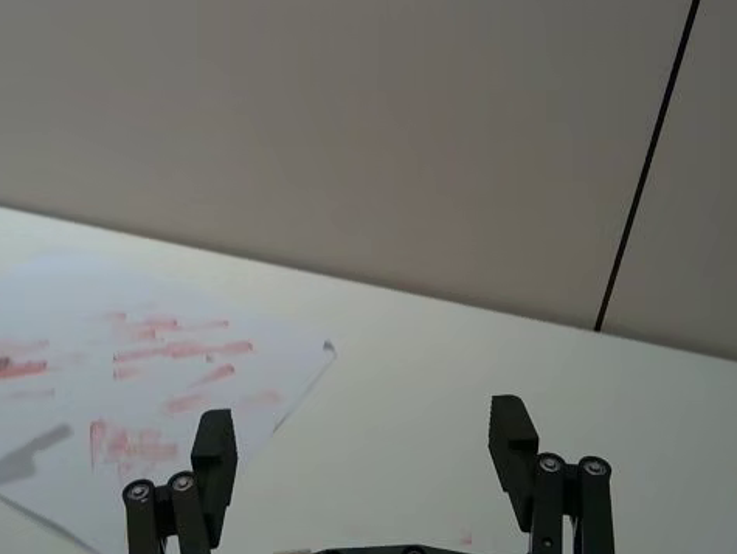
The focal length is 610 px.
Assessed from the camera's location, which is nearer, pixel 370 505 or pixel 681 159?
pixel 370 505

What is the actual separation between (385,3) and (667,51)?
17.8 centimetres

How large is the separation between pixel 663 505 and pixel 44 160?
0.573 meters

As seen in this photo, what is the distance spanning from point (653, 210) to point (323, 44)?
0.258 meters

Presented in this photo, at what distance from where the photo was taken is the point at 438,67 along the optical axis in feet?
1.366

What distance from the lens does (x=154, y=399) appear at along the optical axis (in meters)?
0.394

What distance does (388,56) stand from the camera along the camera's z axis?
16.61 inches

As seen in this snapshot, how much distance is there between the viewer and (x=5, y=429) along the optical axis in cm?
36.3

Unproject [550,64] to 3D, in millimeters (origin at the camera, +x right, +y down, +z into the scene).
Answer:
(117, -137, 394)

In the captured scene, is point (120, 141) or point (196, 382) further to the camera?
point (120, 141)

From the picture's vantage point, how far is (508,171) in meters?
0.443

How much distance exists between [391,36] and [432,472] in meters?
0.285

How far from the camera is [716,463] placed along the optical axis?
0.383m

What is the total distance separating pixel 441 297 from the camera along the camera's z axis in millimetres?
521

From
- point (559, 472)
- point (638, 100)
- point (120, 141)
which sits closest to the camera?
point (559, 472)

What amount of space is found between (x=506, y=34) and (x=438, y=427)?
256 mm

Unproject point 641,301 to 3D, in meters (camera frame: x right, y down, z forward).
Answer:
(0.206, 0.019, 0.469)

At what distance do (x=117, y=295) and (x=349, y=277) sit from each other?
0.194 meters

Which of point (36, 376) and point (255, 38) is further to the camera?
point (255, 38)

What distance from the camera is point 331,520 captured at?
33.0 cm

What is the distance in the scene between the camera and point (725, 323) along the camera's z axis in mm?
459

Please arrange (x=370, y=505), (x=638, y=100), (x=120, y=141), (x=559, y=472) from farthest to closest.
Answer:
1. (x=120, y=141)
2. (x=638, y=100)
3. (x=370, y=505)
4. (x=559, y=472)

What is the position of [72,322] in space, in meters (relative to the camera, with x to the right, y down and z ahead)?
(-0.224, 0.034, 0.453)
